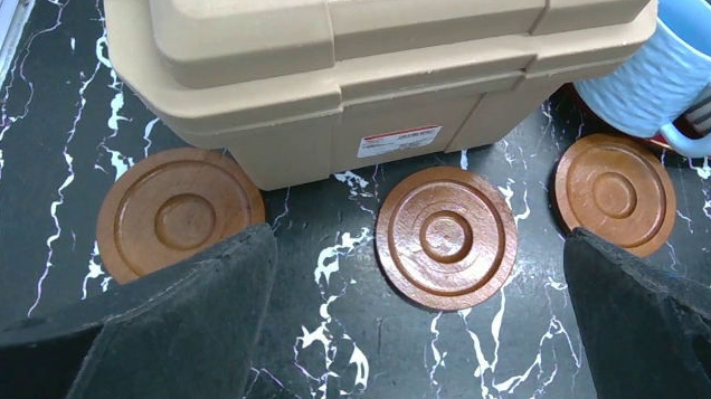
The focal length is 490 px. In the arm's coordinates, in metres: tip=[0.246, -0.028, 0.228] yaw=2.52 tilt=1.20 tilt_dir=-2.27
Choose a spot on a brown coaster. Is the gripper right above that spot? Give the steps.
Brown coaster: at (446, 230)
Going straight down, the gripper lands at: (366, 292)
Gap right in the picture: about 0.059 m
Gap up in the picture: about 0.048 m
Picture right, in the arm's axes = (cos(yaw), sin(yaw)) = (cos(2.52), sin(2.52)) = (-0.813, 0.582)
Picture up, in the arm's axes = (-sin(yaw), cos(yaw)) = (-0.582, -0.813)
Move = gap right * picture right + gap up * picture up = 0.059 * (-0.813, 0.582) + 0.048 * (-0.582, -0.813) = (-0.076, -0.005) m
Target = tip + move = (0.246, -0.028) + (-0.076, -0.005) = (0.170, -0.033) m
Length of the move = sqrt((-0.076)^2 + (-0.005)^2) = 0.076 m
Lined up (within 0.02 m)? 0.076 >= 0.02, so no
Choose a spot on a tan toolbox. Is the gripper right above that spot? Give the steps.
Tan toolbox: at (344, 37)
Going straight down, the gripper lands at: (366, 292)
Gap right in the picture: about -0.025 m
Gap up in the picture: about 0.077 m
Picture right, in the arm's axes = (cos(yaw), sin(yaw)) = (cos(2.52), sin(2.52)) = (-0.813, 0.582)
Picture up, in the arm's axes = (-sin(yaw), cos(yaw)) = (-0.582, -0.813)
Move = gap right * picture right + gap up * picture up = -0.025 * (-0.813, 0.582) + 0.077 * (-0.582, -0.813) = (-0.024, -0.077) m
Target = tip + move = (0.246, -0.028) + (-0.024, -0.077) = (0.222, -0.105) m
Length of the move = sqrt((-0.024)^2 + (-0.077)^2) = 0.081 m
Lined up (within 0.02 m)? 0.081 >= 0.02, so no
